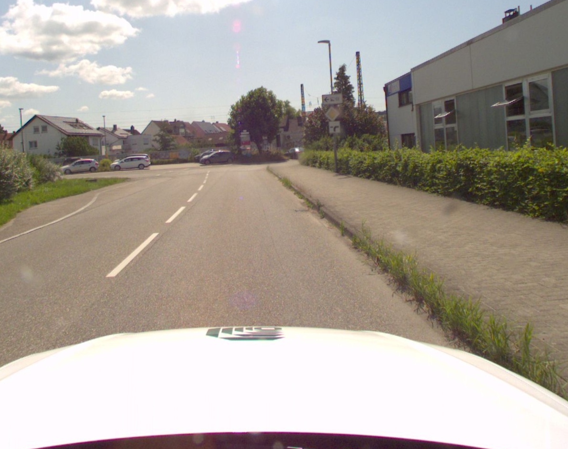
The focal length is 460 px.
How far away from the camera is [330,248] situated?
733 centimetres

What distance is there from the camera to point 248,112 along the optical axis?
5363cm

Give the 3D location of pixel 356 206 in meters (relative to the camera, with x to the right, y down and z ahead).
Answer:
(1.60, -0.45, 10.78)

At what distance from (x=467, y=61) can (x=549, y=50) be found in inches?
159

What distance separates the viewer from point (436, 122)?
65.3 ft

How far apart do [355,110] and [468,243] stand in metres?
33.6

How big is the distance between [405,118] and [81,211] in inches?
921

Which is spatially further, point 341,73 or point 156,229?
point 341,73

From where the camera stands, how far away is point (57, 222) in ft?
40.5

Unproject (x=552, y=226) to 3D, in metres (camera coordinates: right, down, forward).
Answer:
(3.71, -0.02, 7.00)

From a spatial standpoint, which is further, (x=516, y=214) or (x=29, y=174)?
(x=29, y=174)

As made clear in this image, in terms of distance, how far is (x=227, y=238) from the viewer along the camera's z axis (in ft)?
27.1

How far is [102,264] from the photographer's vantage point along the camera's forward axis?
6613mm

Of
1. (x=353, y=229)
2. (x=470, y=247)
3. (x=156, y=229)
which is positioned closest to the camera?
(x=470, y=247)

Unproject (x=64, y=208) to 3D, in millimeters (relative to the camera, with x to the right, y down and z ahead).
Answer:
(-7978, -566, 16120)

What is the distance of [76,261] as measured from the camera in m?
6.94

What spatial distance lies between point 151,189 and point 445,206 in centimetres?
1595

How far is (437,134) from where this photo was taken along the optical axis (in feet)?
65.5

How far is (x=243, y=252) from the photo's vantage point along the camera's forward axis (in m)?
7.12

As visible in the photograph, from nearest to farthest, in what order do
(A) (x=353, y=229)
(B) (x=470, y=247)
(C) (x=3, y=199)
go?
(B) (x=470, y=247), (A) (x=353, y=229), (C) (x=3, y=199)

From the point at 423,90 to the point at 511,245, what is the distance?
45.8 feet

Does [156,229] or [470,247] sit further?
[156,229]

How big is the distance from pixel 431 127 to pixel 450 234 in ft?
42.4
